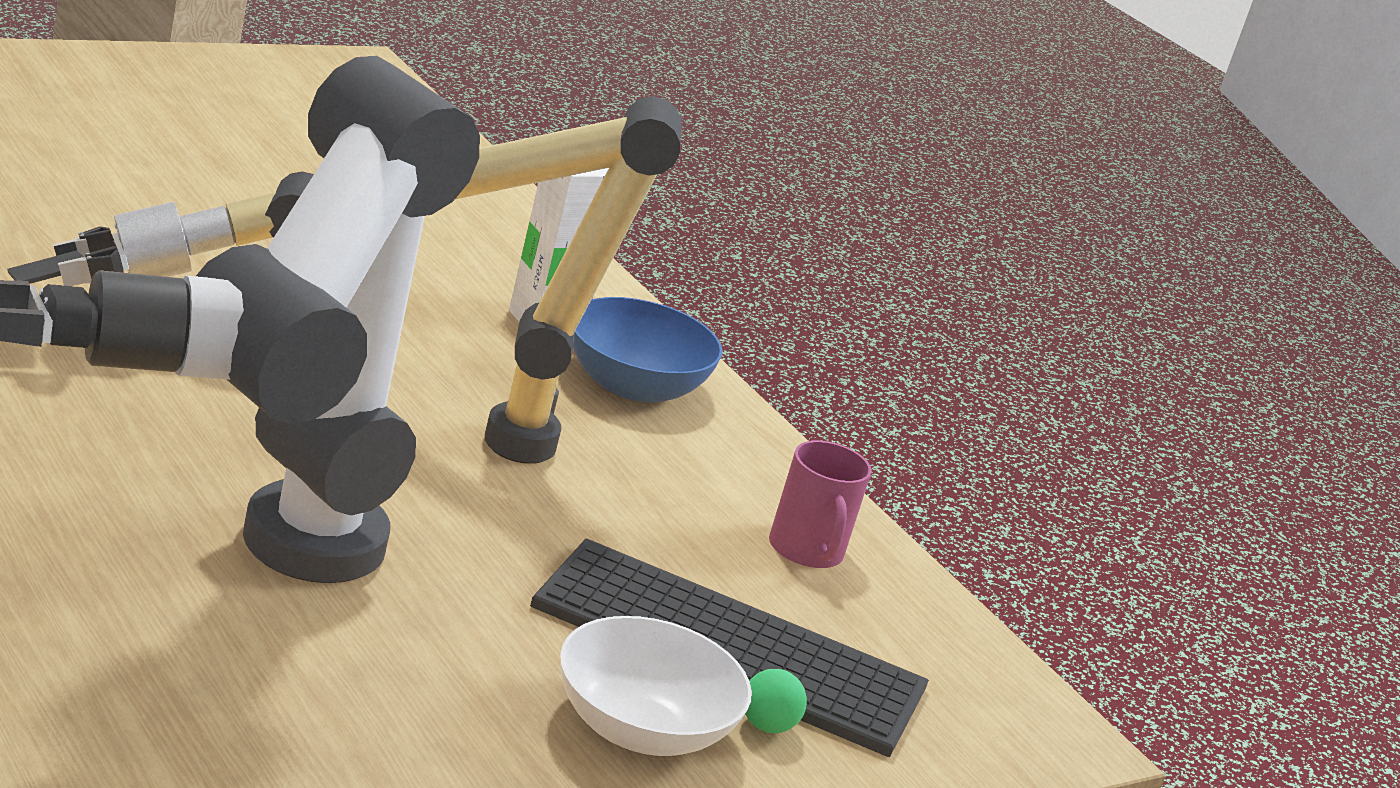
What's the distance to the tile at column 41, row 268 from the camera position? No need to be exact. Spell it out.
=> two hundred twenty-eight centimetres
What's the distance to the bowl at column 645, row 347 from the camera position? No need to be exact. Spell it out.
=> two hundred sixty-one centimetres
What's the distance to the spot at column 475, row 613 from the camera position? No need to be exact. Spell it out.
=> two hundred nine centimetres
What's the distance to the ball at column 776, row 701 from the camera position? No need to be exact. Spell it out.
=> two hundred centimetres
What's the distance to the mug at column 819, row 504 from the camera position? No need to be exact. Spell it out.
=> two hundred twenty-seven centimetres
